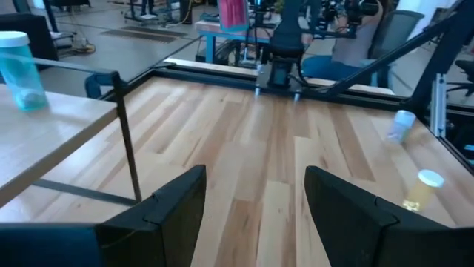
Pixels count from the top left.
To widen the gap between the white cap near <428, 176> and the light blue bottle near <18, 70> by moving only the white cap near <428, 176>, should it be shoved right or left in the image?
right
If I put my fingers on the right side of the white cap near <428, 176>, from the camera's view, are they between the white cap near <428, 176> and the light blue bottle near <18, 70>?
no
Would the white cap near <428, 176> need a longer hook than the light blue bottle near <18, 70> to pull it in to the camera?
yes
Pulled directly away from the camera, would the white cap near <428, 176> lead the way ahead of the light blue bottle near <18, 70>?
yes
